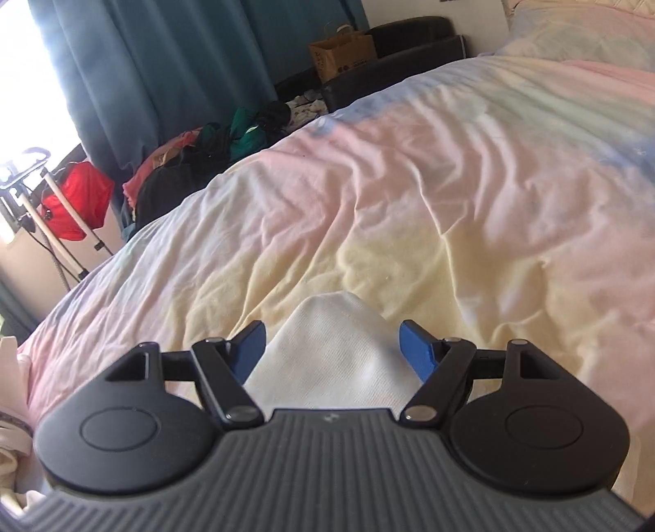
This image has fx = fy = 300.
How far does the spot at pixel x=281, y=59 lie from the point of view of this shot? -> 1314mm.
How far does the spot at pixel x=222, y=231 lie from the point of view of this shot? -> 362mm.
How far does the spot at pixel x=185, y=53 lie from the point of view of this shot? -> 1080mm.
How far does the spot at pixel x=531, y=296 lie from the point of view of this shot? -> 177mm.
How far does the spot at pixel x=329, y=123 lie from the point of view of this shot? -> 479mm.
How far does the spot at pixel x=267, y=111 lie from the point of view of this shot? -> 1050mm.
